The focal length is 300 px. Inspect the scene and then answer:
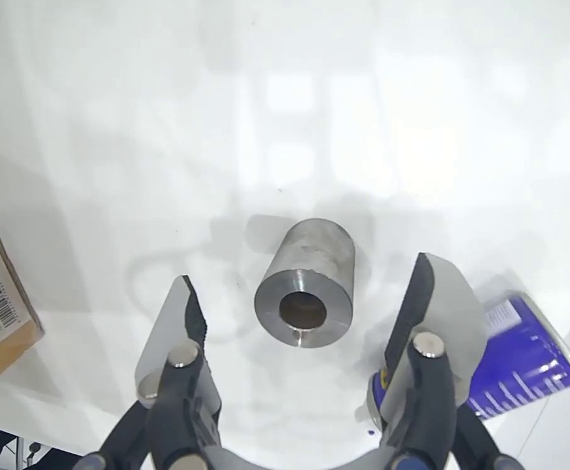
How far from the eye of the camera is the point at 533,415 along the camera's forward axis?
2.802 ft

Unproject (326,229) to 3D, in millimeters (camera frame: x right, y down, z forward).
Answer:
(19, -1, 145)

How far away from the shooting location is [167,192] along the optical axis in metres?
0.162

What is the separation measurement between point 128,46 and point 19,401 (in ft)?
1.227

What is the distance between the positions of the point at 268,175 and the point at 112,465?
0.116 meters

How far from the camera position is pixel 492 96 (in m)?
0.110

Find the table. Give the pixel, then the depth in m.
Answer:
(360, 84), 0.120 m

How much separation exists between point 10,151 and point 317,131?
6.60 inches

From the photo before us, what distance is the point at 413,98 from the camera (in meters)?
0.117

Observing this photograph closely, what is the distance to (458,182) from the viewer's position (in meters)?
0.127

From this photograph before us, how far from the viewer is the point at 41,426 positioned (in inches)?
13.01

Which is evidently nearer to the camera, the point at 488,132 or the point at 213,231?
the point at 488,132

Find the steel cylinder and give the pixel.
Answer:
(316, 260)

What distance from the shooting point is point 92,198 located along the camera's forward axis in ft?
0.574

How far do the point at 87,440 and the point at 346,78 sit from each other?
419 millimetres

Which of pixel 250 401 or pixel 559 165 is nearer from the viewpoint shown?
pixel 559 165

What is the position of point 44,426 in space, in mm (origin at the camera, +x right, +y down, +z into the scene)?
(-265, 210, 329)

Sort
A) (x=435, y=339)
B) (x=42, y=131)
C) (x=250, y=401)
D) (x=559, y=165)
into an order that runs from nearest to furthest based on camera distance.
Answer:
1. (x=435, y=339)
2. (x=559, y=165)
3. (x=42, y=131)
4. (x=250, y=401)

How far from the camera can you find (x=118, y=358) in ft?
0.782
